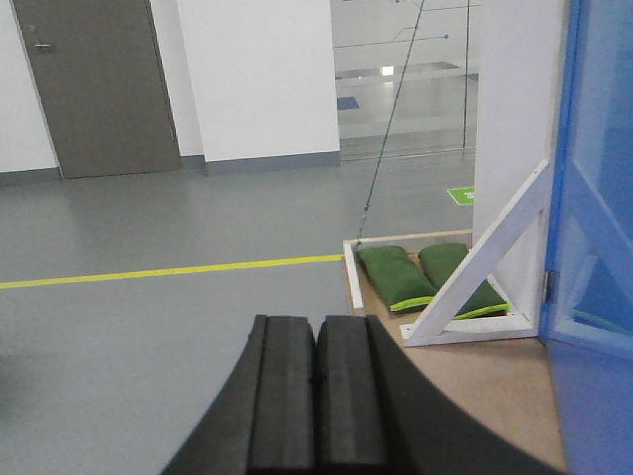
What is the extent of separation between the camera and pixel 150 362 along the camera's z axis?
1.639 m

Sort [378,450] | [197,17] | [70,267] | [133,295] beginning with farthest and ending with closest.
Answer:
1. [197,17]
2. [70,267]
3. [133,295]
4. [378,450]

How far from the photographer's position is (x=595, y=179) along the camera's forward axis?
1113 mm

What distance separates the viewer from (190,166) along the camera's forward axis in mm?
3785

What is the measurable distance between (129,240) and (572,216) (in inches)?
83.65

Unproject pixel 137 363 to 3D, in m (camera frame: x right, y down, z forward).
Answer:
(-0.588, 0.413, 1.639)

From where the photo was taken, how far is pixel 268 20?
10.381 ft

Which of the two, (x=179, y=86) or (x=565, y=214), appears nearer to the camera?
(x=565, y=214)

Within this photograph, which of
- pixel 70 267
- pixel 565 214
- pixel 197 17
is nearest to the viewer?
pixel 565 214

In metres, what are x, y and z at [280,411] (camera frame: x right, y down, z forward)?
(-0.006, 0.029, 0.085)

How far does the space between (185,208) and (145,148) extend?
1.035 m

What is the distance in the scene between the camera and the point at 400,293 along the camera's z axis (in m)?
1.710

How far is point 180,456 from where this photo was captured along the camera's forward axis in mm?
79

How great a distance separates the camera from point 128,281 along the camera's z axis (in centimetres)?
217.4

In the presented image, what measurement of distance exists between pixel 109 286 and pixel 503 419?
5.406 ft

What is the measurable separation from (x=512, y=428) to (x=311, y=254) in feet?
3.936

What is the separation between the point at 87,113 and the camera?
362.5 centimetres

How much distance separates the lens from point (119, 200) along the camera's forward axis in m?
3.242

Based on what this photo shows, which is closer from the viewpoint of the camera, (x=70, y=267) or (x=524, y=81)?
(x=524, y=81)

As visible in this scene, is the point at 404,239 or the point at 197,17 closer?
the point at 404,239

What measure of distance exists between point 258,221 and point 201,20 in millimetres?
1479

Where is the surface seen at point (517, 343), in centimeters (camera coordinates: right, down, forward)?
(61.3, 32.3, 152.7)

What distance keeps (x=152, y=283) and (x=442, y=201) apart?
1.575 m
